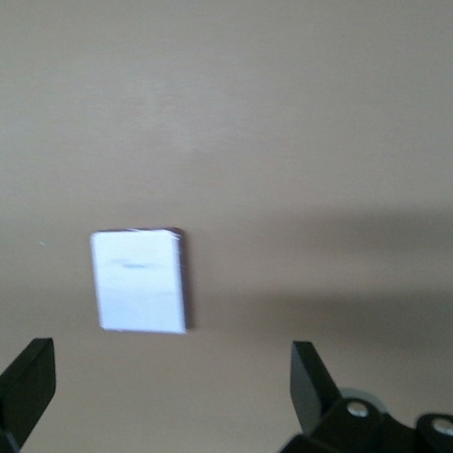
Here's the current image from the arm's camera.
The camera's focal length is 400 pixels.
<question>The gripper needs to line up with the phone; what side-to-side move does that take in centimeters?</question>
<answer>3.9 centimeters left.</answer>
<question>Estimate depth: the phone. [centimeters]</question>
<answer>32.3 centimeters.</answer>
